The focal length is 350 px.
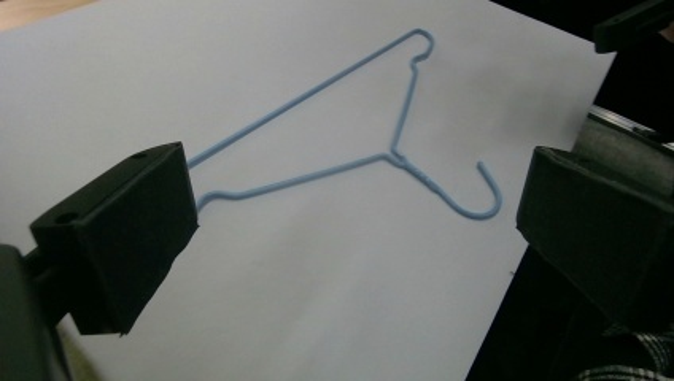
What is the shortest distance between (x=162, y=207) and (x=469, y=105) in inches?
13.47

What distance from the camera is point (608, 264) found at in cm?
6.5

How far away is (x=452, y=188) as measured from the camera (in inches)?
11.39

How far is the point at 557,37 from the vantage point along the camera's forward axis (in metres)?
0.465

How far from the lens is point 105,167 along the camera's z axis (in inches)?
10.15

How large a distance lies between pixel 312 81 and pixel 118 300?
1.027 ft

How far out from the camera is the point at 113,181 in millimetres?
70

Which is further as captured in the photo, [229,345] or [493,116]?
[493,116]

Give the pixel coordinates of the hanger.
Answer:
(393,154)

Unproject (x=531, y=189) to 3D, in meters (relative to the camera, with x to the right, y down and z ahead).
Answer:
(0.049, 0.000, 0.086)

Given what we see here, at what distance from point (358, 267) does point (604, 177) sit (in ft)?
0.598

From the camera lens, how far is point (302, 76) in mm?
350

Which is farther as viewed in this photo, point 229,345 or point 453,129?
point 453,129

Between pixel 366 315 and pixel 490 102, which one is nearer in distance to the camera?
pixel 366 315

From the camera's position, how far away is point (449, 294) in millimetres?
234

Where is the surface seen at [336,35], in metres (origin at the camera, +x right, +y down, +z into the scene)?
(-0.001, -0.181, 0.402)

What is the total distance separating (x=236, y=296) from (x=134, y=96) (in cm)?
21.2

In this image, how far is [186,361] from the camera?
0.190 metres
